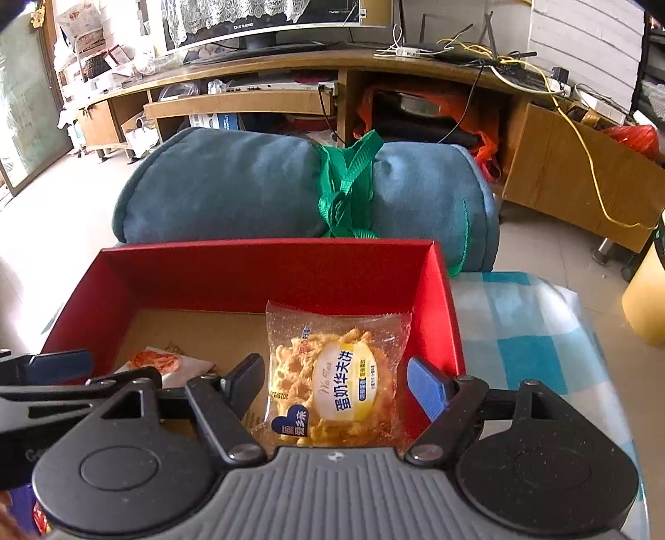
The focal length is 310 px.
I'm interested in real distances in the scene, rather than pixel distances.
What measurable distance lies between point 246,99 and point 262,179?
57.0 cm

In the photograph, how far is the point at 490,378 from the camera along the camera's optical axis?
0.198 m

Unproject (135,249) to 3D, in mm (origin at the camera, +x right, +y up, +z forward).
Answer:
(-161, 32, 212)

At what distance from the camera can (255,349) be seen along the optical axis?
0.739ft

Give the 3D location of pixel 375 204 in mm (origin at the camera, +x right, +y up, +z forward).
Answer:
(35, 74, 262)

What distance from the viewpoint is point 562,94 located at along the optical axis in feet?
1.405

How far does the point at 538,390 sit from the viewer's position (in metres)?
0.076

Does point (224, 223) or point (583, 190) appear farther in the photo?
point (583, 190)

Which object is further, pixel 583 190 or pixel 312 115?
pixel 312 115

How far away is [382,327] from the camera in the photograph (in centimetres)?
20.4

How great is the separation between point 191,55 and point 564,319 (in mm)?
1491

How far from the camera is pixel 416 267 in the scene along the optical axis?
0.208 meters

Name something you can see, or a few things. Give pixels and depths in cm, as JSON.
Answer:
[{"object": "waffle packet", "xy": [333, 382], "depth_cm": 16.9}]

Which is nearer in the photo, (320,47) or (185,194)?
(185,194)

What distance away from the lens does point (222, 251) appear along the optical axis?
8.20 inches

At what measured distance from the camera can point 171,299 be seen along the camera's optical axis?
246 millimetres

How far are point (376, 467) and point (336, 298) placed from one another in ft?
0.593

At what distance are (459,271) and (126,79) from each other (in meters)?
1.386
